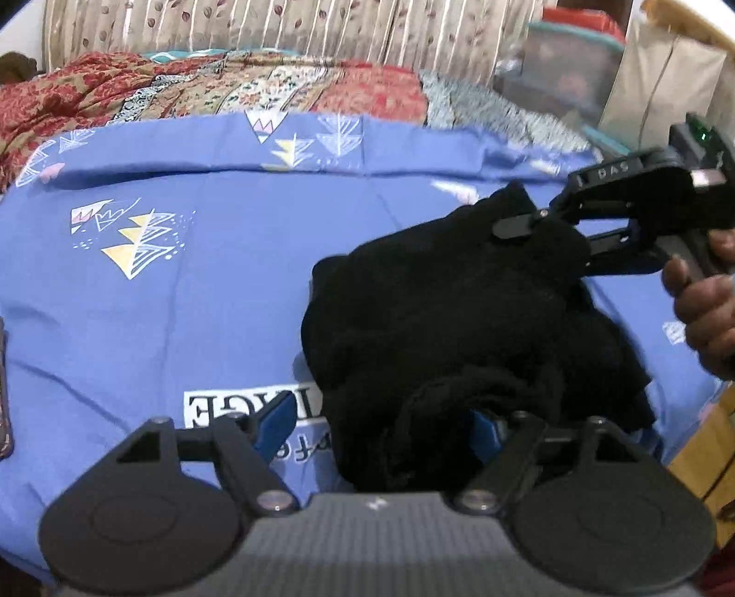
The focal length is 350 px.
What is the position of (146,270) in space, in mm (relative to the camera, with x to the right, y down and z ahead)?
(-226, -31, 300)

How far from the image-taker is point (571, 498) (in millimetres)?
50

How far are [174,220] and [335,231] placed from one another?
8.13 inches

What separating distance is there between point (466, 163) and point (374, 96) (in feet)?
0.846

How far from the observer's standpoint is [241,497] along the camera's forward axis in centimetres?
6.0

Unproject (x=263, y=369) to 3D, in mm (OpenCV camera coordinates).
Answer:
(-78, 52, 247)

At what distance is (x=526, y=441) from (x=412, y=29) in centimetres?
155.1

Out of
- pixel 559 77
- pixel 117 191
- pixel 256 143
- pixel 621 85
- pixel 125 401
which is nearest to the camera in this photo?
pixel 125 401

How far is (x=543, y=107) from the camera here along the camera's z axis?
1.036m

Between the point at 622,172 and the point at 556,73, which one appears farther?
the point at 556,73

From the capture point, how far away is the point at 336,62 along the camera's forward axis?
0.863 meters

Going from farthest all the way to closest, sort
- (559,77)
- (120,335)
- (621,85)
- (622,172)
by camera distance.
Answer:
(559,77) → (621,85) → (120,335) → (622,172)

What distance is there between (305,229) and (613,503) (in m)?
0.397

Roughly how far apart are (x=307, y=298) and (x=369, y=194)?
10.09 inches

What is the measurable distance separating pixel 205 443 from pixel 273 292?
236mm

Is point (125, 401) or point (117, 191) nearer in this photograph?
point (125, 401)

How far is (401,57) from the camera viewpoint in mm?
1194

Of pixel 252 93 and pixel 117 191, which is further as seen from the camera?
pixel 252 93

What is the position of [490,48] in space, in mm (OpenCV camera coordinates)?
(534, -1124, 1168)

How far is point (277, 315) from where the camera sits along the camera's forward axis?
28.9 centimetres

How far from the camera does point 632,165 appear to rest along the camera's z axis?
0.538ft

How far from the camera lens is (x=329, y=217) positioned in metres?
0.435

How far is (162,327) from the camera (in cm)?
25.5
